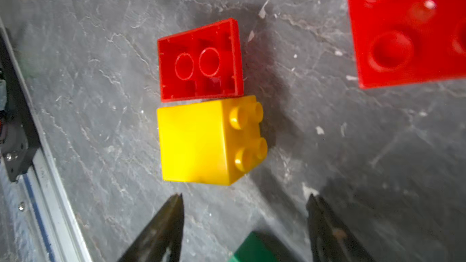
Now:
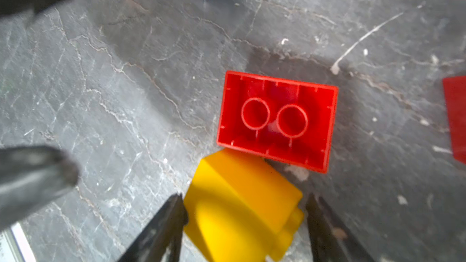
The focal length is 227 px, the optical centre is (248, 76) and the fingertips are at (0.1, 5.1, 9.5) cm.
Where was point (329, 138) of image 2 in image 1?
[235, 64]
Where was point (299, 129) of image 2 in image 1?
[216, 67]
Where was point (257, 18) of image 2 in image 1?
out of view
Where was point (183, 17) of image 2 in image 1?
out of view
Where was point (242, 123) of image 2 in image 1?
[177, 78]
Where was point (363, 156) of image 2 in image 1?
[287, 92]
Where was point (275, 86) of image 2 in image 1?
[194, 36]
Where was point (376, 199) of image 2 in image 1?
[298, 131]
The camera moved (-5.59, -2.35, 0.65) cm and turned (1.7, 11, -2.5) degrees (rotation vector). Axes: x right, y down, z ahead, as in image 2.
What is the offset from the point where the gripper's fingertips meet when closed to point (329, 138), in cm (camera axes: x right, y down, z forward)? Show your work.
In image 1: (235, 64)
Lens distortion: small
Without the rotation = (235, 64) rotated by (-1.7, -11, 2.5) degrees = (191, 69)
Disparity in x = 191 - 329 = -138 px
Pixels from centre = 191 - 248 = -57 px
Depth = (focal length * move right - pixels from centre * move ahead) / disparity = (227 * (-5.59) - (-57) * 0.65) / (-138) = (-1268.93 - (-37.05)) / (-138) = -1231.88 / (-138) = 8.9 cm
Right of the camera = (x - centre x) * depth / focal length = (329 - 248) * 8.9 / 227 = 3.2 cm
Down from the camera = (y - centre y) * depth / focal length = (138 - 76) * 8.9 / 227 = 2.4 cm
Offset = (right, down, depth) - fingertips = (3.2, 2.4, 8.9) - (0.1, 5.1, 9.5) = (3.1, -2.7, -0.6) cm
Between the fingers? no
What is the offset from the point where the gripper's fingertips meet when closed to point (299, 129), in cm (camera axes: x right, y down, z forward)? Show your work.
In image 1: (216, 67)
Lens distortion: small
Without the rotation = (216, 67) rotated by (-1.7, -11, 2.5) degrees = (170, 71)
Disparity in x = 170 - 299 = -129 px
Pixels from centre = 170 - 248 = -78 px
Depth = (focal length * move right - pixels from centre * move ahead) / disparity = (227 * (-5.59) - (-78) * 0.65) / (-129) = (-1268.93 - (-50.7)) / (-129) = -1218.23 / (-129) = 9.4 cm
Right of the camera = (x - centre x) * depth / focal length = (299 - 248) * 9.4 / 227 = 2.1 cm
Down from the camera = (y - centre y) * depth / focal length = (129 - 76) * 9.4 / 227 = 2.2 cm
Offset = (right, down, depth) - fingertips = (2.1, 2.2, 9.4) - (0.1, 5.1, 9.5) = (2.0, -2.9, -0.1) cm
Between the fingers? no
